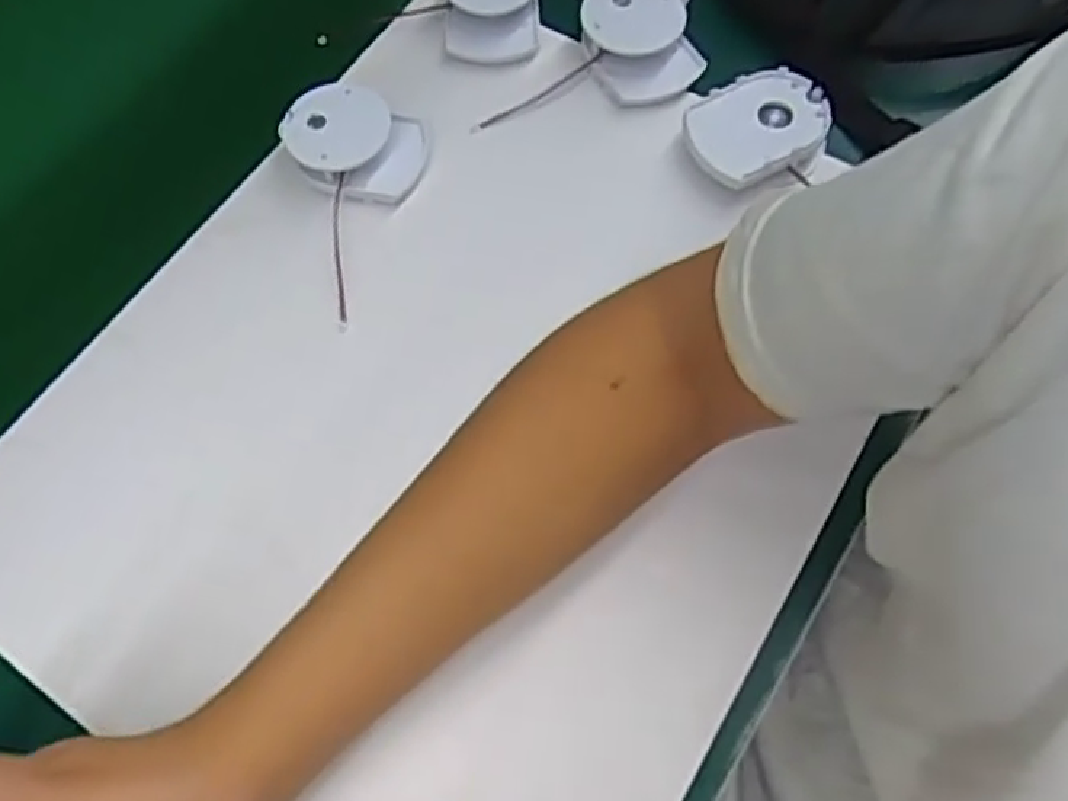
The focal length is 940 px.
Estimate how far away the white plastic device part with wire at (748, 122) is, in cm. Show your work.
Edges: (682, 123), (832, 123)
True size ≈ 8.8 cm
Size in pixels = 832 - 682 = 150 px
Depth = focal length * true size / size in pixels = 940 * 8.8 / 150 = 55.1 cm
